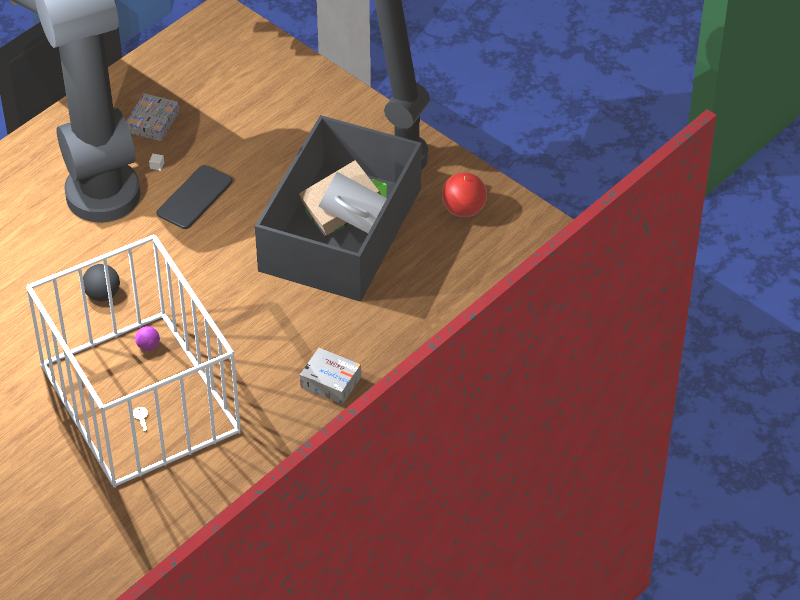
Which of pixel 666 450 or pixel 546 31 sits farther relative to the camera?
pixel 546 31

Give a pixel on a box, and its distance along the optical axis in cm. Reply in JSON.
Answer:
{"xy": [330, 375], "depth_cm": 393.0}

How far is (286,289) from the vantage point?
13.474 ft

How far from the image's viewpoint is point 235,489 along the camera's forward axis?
381.6cm

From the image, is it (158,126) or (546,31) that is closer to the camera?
(158,126)

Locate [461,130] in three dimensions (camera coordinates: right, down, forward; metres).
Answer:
(0.153, -0.422, 5.709)

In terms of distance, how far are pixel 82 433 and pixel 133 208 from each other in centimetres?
52.9

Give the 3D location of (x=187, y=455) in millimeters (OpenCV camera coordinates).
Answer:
(-358, 262, 3863)

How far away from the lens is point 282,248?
159.88 inches

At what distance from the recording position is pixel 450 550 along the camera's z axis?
390.5cm

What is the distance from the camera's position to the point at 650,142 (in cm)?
568.1

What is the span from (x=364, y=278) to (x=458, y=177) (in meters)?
0.278

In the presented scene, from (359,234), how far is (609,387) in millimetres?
539

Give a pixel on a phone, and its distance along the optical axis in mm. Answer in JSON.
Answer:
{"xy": [194, 196], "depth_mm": 4247}

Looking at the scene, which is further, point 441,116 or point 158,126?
point 441,116

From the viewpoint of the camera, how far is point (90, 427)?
390.2 cm

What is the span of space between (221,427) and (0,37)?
2339 millimetres

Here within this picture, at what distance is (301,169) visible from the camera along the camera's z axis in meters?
4.191

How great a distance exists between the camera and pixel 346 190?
4.074 m
